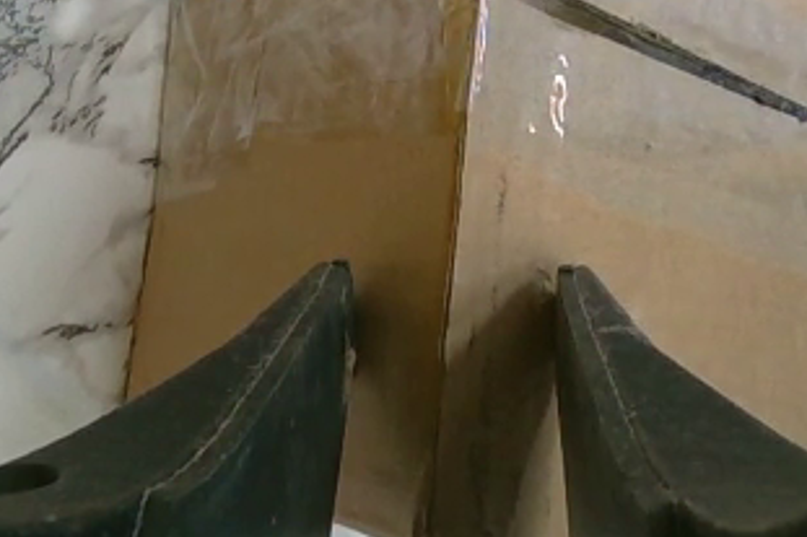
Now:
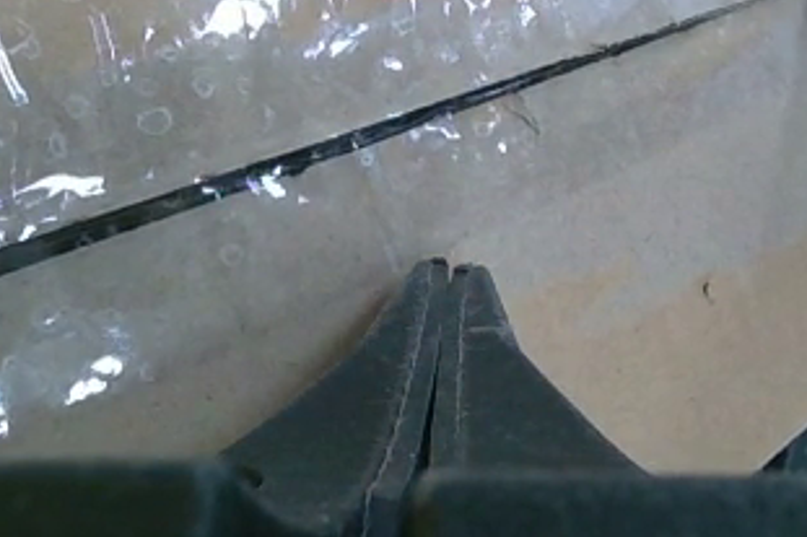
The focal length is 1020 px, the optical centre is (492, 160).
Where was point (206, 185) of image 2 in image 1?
moved
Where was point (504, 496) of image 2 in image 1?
on the gripper
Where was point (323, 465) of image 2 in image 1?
on the gripper
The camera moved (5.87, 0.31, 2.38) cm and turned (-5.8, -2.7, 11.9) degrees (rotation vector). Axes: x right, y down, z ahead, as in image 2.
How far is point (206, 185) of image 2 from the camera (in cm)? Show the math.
Same point in image 1: it moved, so can't triangulate
Depth: about 12.7 cm
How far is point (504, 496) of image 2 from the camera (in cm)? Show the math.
Same point in image 1: it moves with the camera, so can't triangulate
Depth: about 3.3 cm
